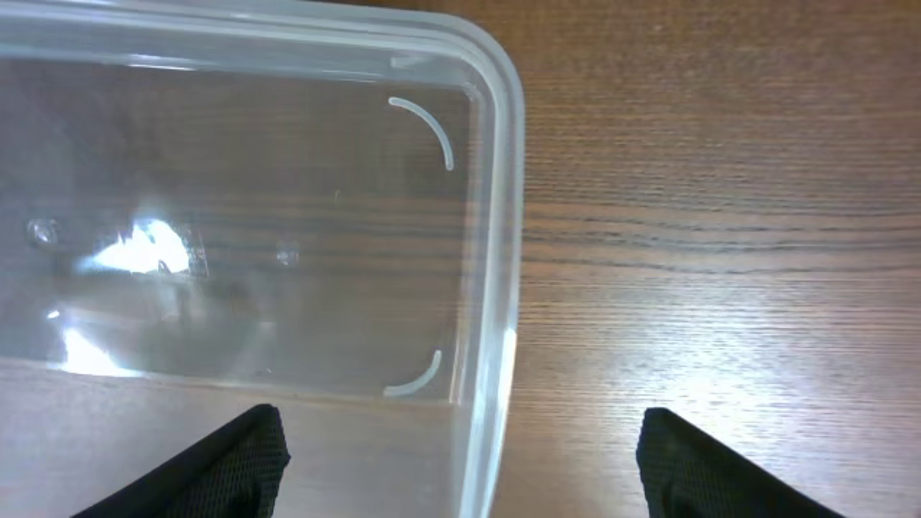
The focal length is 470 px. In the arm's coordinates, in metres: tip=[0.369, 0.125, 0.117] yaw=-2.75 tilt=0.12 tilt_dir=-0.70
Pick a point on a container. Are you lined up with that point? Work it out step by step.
Container: pixel (264, 148)
Spot straight below the gripper: (472, 245)
Gap right in the picture ≈ -0.094 m
Gap up in the picture ≈ 0.043 m
Picture right, in the arm's axes = (cos(yaw), sin(yaw)) = (cos(-2.75), sin(-2.75)) = (-0.924, -0.382)
Picture up, in the arm's axes = (-sin(yaw), cos(yaw)) = (0.382, -0.924)
Move = gap right * picture right + gap up * picture up = -0.094 * (-0.924, -0.382) + 0.043 * (0.382, -0.924) = (0.103, -0.004) m
Target = tip + move = (0.369, 0.125) + (0.103, -0.004) = (0.472, 0.121) m
Distance to move = sqrt(0.103^2 + (-0.004)^2) = 0.103 m
Lined up (within 0.02 m)? 0.103 >= 0.02, so no
